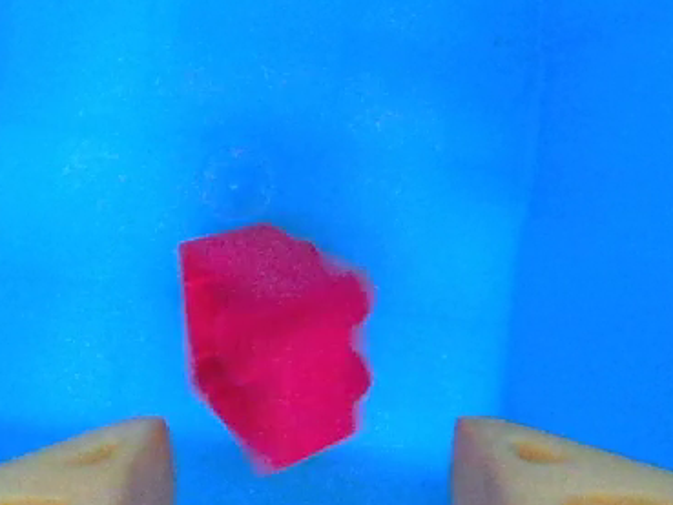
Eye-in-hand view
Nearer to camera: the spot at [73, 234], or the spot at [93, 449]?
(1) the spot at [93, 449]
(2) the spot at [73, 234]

1

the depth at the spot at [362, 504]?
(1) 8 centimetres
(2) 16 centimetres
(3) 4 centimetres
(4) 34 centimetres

2

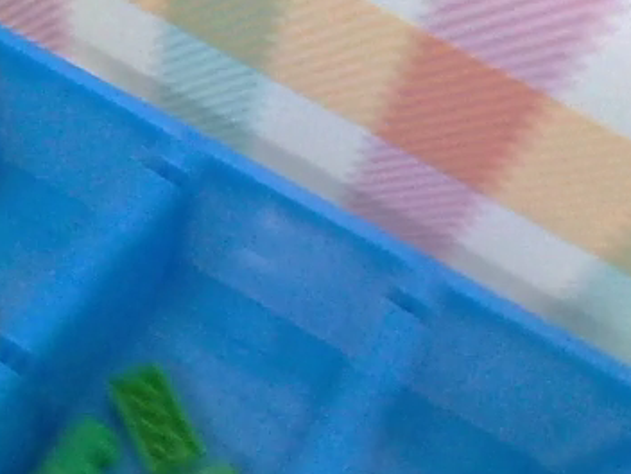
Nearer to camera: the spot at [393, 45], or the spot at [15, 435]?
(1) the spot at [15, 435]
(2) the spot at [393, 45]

1

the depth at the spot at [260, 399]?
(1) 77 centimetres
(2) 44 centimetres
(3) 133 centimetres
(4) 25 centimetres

2

